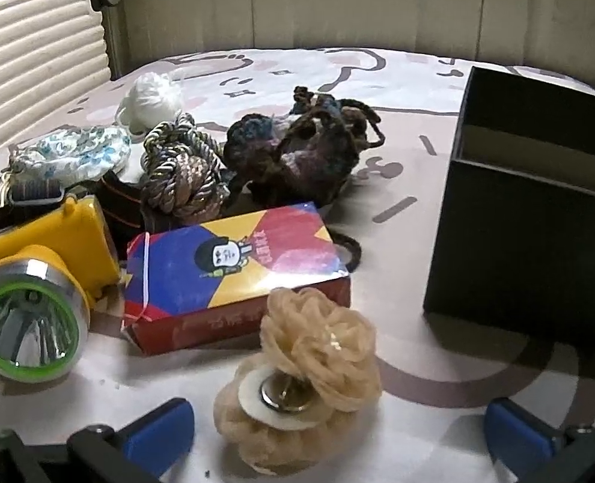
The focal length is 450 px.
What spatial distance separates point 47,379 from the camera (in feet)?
0.507

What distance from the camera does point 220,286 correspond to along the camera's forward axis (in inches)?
6.93

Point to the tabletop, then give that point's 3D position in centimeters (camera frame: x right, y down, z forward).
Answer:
(430, 74), at (16.2, -21.5, 52.0)

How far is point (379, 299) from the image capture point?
19.1cm

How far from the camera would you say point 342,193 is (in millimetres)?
268

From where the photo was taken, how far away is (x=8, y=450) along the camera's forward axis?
0.068 meters

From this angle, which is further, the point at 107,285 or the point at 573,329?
the point at 107,285

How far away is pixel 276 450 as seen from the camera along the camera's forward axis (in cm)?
12.3

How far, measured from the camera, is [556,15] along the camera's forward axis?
1.660 ft

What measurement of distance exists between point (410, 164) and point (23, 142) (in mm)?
451

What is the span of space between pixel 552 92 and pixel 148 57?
0.711 m

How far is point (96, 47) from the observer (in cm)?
62.6

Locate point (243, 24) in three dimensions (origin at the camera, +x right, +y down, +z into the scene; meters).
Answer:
(-0.096, -0.360, 0.675)

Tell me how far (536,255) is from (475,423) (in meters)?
0.065

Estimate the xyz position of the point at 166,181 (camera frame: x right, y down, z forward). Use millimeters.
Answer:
(-70, -33, 230)

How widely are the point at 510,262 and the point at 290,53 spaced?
1.810 ft

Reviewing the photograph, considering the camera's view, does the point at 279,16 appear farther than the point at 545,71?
Yes

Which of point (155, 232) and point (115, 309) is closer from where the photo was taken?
point (115, 309)
